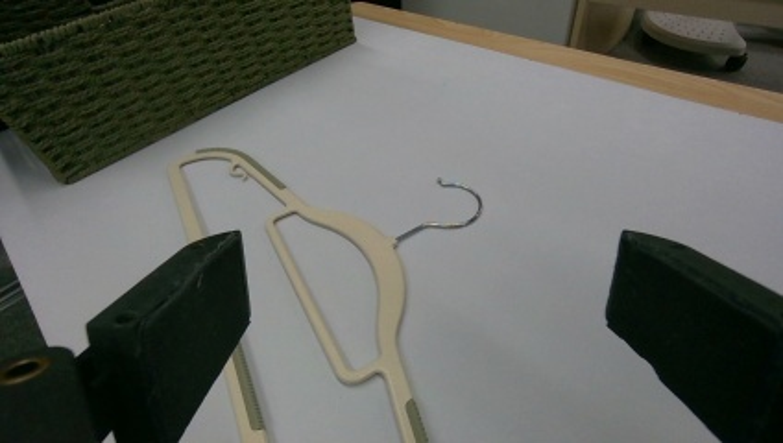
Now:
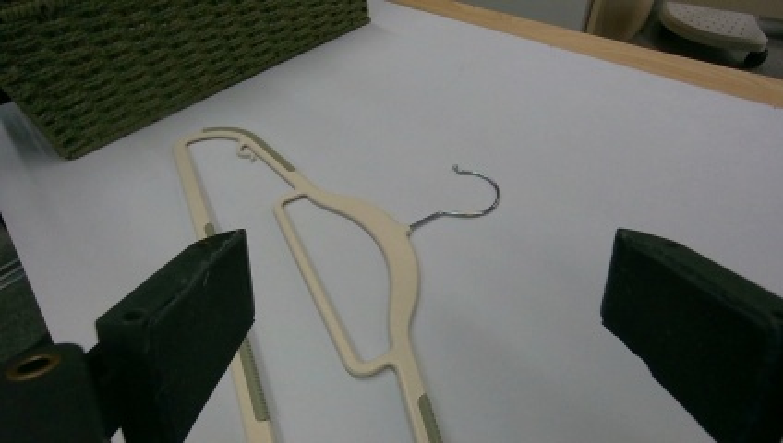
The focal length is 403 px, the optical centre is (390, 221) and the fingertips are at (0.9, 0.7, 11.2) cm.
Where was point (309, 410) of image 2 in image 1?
[302, 418]
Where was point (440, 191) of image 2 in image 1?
[424, 203]
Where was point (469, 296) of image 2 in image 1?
[454, 303]
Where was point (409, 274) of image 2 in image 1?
[395, 284]
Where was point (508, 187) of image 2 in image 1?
[490, 198]
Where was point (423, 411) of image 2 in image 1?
[410, 415]
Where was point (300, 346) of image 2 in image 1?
[292, 357]
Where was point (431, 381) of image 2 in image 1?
[418, 386]
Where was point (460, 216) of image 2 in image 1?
[444, 228]
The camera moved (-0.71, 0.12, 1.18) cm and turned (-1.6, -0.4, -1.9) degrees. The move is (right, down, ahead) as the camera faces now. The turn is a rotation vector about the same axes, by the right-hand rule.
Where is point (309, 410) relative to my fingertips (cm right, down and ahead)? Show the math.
In image 1: (302, 418)
Lens distortion: small
Without the rotation = (302, 418) rotated by (1.6, 0.4, 1.9) degrees = (300, 401)
Shift in x = 300 - 309 = -9 px, too small to triangulate
Estimated depth ≈ 19.7 cm
Right of the camera ≈ -4.0 cm
Down from the camera ≈ 9.4 cm
From the fingertips = (right, down, depth) - fingertips = (-4.0, 9.4, 19.7) - (0.9, 0.7, 11.2) = (-4.9, 8.7, 8.5) cm
Would closing now pinch that exact spot? no
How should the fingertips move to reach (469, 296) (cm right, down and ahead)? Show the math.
In image 1: (454, 303)
Lens distortion: small
Without the rotation = (454, 303) rotated by (1.6, 0.4, 1.9) degrees = (454, 294)
Shift in x = 454 - 469 = -15 px
Pixels from centre = 454 - 390 = 64 px
Depth = (focal length · move right - pixels from centre · move ahead) / shift = (403 · (-0.71) - 64 · 1.18) / (-15) = (-286.13 - 75.52) / (-15) = -361.65 / (-15) = 24.1 cm
Right of the camera = (x - centre x) · depth / focal length = (469 - 390) · 24.1 / 403 = 4.7 cm
Down from the camera = (y - centre y) · depth / focal length = (296 - 221) · 24.1 / 403 = 4.5 cm
From the fingertips = (right, down, depth) - fingertips = (4.7, 4.5, 24.1) - (0.9, 0.7, 11.2) = (3.8, 3.8, 12.9) cm
Would closing now pinch that exact spot? no
